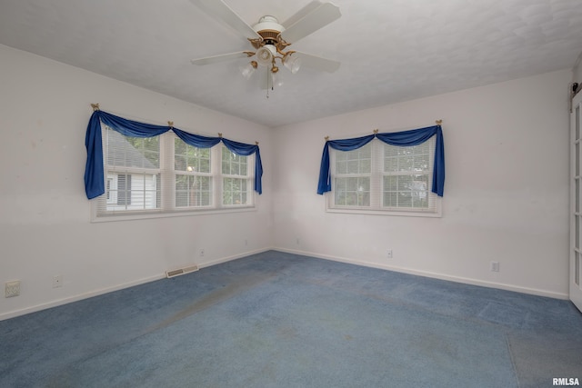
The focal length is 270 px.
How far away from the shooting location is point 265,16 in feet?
7.23

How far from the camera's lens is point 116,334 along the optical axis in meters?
2.39

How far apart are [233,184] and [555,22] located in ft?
15.3

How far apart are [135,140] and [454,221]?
4.69 metres

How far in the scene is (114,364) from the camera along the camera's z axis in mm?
1973

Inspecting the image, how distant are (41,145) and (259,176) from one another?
3.33m

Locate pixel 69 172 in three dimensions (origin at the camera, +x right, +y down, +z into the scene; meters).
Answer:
(-2.59, -0.26, 3.14)

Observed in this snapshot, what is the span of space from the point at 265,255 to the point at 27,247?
3459 mm

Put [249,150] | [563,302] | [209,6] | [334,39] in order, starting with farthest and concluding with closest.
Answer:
[249,150]
[563,302]
[334,39]
[209,6]

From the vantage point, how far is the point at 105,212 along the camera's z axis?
344 centimetres

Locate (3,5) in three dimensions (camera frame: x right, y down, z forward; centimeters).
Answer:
(-228, -149, 213)

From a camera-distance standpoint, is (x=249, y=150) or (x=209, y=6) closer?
(x=209, y=6)

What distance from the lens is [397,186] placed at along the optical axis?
4.44 m

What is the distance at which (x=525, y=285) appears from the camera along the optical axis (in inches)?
134

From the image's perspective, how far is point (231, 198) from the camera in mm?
5188

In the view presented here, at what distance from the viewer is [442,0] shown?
6.77 feet

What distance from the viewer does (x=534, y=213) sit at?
133 inches

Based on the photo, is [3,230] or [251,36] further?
[3,230]

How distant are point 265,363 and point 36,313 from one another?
2.63 m

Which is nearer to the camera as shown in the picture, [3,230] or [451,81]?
[3,230]

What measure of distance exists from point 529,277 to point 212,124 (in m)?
5.13

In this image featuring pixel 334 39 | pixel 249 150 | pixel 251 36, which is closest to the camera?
pixel 251 36

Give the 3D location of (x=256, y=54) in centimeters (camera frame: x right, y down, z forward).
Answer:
(-29, -118, 228)
